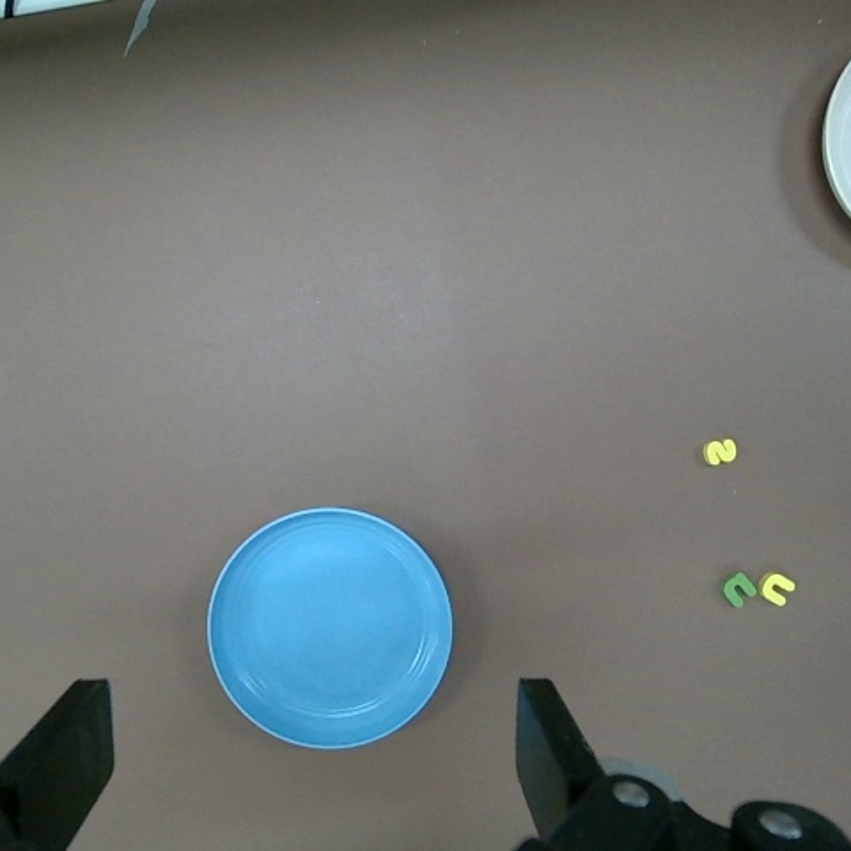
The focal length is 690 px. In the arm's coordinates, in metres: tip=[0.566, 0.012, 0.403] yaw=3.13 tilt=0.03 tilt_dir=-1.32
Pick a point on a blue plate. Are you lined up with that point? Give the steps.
Blue plate: at (330, 630)
Going straight down, the gripper lands at: (353, 480)
Error right in the image ≈ -0.022 m
Error up in the image ≈ -0.123 m
Image right, in the arm's axes = (cos(yaw), sin(yaw)) = (cos(3.13), sin(3.13)) = (-1.000, 0.012)
Image up, in the arm's axes = (-sin(yaw), cos(yaw)) = (-0.012, -1.000)
Move = error right * image right + error up * image up = -0.022 * (-1.000, 0.012) + (-0.123) * (-0.012, -1.000) = (0.023, 0.123) m
Target = tip + move = (0.566, 0.012) + (0.023, 0.123) = (0.589, 0.135) m
Distance to move = sqrt(0.023^2 + 0.123^2) = 0.125 m
Lined up (within 0.02 m)? 0.125 >= 0.02, so no
